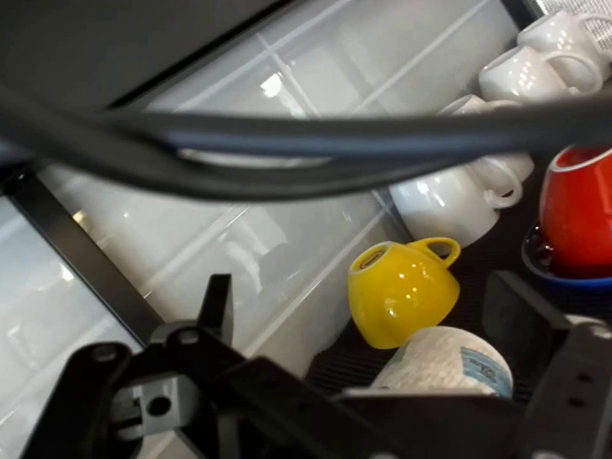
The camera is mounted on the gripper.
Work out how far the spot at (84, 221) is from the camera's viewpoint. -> 14.4 in
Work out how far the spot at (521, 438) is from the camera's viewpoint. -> 3.0 in
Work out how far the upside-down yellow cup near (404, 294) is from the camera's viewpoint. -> 14.8 in
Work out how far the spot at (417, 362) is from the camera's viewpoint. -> 9.0 in
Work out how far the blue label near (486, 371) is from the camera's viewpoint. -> 8.9 in
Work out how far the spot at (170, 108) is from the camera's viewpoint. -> 16.6 in
